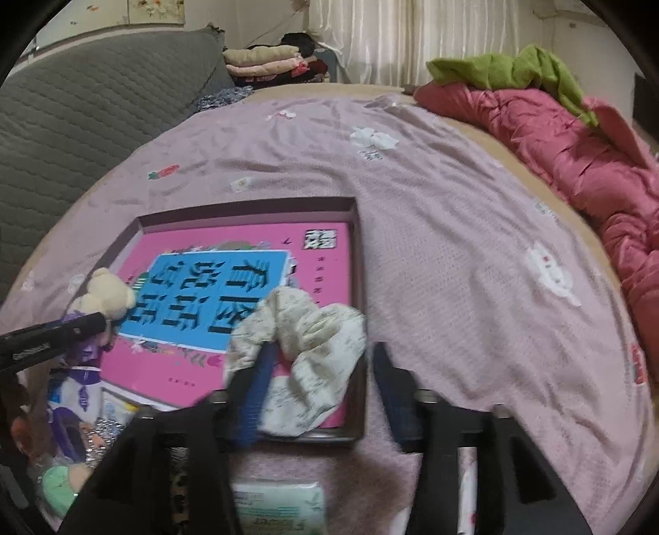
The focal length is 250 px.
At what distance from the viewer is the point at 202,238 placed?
27.4cm

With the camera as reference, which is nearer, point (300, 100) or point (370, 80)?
point (300, 100)

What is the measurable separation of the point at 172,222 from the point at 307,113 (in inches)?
20.05

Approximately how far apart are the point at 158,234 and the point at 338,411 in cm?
31.5

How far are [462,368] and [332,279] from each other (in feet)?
0.419

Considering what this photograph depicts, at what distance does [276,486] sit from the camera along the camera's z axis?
99 mm

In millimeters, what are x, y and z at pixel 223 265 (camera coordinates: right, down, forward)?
(-101, -16, 238)

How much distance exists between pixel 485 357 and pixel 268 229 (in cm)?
24.7

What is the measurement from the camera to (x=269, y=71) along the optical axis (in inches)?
48.04

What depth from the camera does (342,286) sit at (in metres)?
0.210

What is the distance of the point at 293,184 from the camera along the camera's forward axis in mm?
325

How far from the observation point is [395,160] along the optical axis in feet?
1.187

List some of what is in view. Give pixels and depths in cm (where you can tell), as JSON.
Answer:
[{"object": "crumpled pink quilt", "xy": [577, 165]}, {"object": "puffy flowered scrunchie", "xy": [305, 350], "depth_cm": 13.7}]

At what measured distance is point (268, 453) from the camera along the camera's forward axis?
0.411ft

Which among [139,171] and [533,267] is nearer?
[533,267]

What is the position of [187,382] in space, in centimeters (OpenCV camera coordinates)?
(-10.0, 7.3, 15.4)

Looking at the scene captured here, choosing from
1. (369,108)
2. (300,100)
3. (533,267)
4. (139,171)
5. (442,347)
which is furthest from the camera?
(300,100)

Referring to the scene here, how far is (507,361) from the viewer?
0.154 m
